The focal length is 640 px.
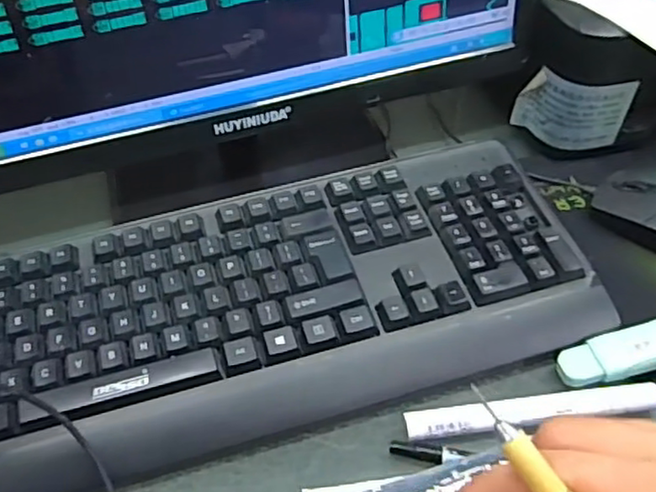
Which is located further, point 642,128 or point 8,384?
point 642,128

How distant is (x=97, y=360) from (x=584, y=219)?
34.8 centimetres

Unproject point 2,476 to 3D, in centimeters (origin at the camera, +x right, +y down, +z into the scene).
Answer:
(-18.4, 12.9, 35.8)

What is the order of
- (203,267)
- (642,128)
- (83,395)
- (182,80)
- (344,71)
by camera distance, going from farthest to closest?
1. (182,80)
2. (642,128)
3. (344,71)
4. (203,267)
5. (83,395)

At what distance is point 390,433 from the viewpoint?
37.7 centimetres

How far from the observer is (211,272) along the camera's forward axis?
15.91 inches

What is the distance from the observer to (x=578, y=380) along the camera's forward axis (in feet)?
1.30

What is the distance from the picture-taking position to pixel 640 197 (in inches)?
18.23

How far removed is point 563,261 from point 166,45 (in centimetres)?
46.3

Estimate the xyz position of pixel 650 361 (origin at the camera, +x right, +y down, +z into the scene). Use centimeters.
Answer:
(18.4, 6.5, 39.4)

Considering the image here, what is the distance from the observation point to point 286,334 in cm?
38.4

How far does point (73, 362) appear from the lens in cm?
36.7

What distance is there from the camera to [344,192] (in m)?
0.45

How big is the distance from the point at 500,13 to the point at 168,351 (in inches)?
13.00

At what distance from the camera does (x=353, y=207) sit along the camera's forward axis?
43.8 centimetres

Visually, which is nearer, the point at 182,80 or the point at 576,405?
the point at 576,405

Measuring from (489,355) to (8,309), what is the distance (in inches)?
11.67

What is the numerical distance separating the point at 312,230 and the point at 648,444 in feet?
0.83

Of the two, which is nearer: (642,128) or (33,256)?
(33,256)

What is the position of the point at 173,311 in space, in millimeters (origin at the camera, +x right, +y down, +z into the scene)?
(-95, 40, 388)

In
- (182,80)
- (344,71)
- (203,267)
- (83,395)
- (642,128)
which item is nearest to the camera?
(83,395)

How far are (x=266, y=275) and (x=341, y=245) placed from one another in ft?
0.18

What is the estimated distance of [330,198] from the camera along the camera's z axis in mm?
442
